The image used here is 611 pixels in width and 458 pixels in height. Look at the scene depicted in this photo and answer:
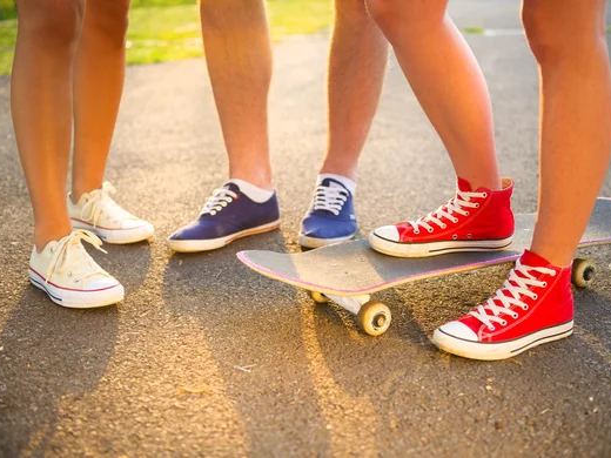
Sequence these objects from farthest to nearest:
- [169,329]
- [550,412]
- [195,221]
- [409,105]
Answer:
1. [409,105]
2. [195,221]
3. [169,329]
4. [550,412]

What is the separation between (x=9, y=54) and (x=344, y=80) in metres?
5.18

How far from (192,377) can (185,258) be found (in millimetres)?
780

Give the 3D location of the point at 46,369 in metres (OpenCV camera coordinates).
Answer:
(-0.67, 0.36, 1.79)

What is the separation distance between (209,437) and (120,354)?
47 centimetres

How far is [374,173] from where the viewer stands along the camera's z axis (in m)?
3.36

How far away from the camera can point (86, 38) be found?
251cm

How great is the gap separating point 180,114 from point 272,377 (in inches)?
122

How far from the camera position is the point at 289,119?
4351mm

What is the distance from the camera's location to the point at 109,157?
3694 millimetres

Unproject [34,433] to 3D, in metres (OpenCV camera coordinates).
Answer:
(-0.60, 0.45, 1.53)

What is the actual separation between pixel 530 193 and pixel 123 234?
1.72m

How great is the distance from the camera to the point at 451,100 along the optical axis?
197 centimetres

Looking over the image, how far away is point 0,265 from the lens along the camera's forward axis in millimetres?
2411

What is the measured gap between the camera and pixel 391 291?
2.18 m

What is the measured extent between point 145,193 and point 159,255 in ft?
2.34

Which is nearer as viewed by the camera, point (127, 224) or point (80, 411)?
point (80, 411)

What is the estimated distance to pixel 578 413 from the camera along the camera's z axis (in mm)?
1554

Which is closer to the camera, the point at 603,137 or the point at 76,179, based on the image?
the point at 603,137

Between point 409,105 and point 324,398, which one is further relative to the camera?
point 409,105

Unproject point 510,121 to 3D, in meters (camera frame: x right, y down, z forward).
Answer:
(1.24, -0.65, 4.14)

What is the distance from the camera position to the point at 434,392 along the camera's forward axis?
165 cm

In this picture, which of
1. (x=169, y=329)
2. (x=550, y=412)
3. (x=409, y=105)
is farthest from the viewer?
(x=409, y=105)
